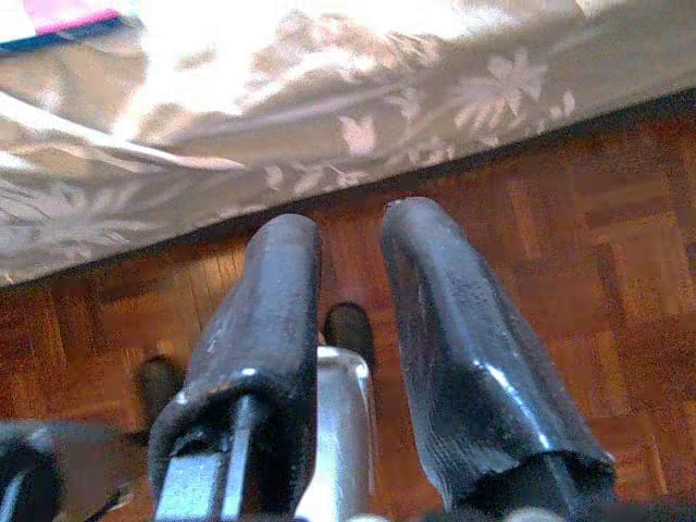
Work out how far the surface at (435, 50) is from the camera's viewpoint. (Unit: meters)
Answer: 0.279 meters
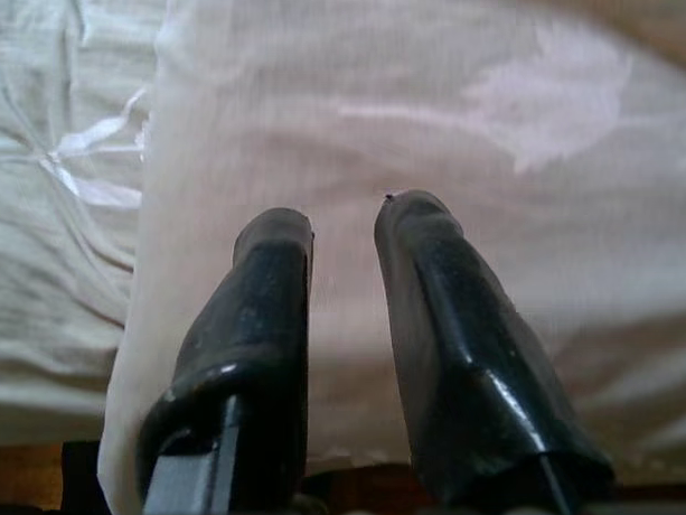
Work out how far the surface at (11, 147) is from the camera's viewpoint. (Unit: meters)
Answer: 0.293 meters
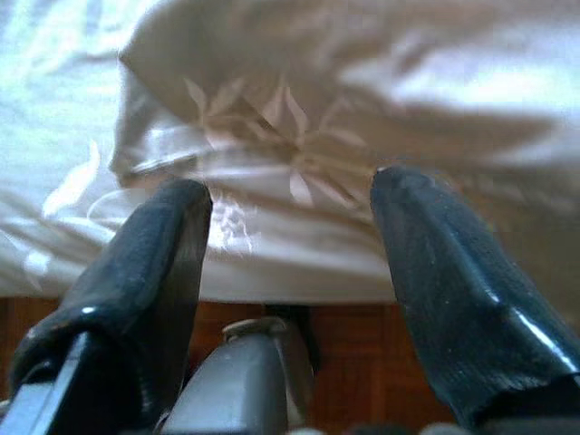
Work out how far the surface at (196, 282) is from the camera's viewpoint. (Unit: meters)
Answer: 0.083 meters
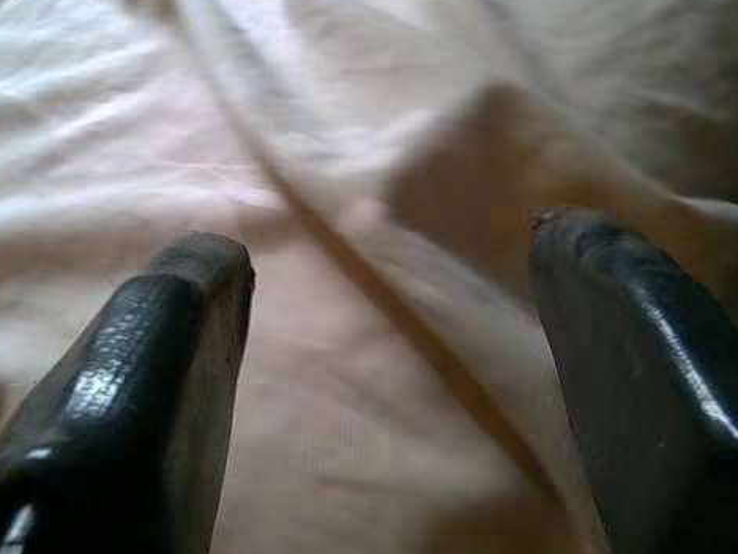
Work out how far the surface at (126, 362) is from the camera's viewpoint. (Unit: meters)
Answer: 0.061 meters
